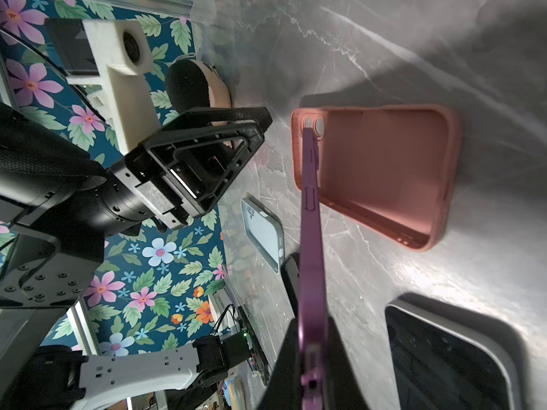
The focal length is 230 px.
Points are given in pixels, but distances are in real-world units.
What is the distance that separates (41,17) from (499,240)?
34.09 inches

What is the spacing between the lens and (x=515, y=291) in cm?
8.7

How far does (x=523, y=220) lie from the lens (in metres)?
0.08

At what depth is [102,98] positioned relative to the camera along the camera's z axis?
0.627 feet

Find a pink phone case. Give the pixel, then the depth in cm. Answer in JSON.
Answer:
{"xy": [375, 166], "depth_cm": 14.3}

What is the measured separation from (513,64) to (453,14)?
3.5 centimetres

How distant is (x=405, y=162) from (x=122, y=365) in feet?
1.78

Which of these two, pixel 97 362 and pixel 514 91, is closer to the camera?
pixel 514 91

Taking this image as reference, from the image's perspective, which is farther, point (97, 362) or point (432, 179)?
point (97, 362)

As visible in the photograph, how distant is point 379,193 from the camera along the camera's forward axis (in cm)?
14.4

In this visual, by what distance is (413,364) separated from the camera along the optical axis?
13.5 centimetres

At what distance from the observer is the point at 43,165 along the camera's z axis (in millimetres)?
200

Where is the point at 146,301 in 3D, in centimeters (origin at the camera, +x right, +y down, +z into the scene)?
(-40.5, 29.6, 83.6)

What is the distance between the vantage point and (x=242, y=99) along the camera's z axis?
359mm

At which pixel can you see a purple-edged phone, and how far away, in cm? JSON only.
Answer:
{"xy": [309, 231], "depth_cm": 8.1}

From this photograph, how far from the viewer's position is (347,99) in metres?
0.16

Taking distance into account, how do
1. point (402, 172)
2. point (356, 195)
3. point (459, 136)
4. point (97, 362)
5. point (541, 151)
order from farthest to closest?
point (97, 362), point (356, 195), point (402, 172), point (459, 136), point (541, 151)

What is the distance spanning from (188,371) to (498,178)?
577 millimetres

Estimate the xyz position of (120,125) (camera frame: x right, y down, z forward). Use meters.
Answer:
(-0.110, -0.055, 0.187)
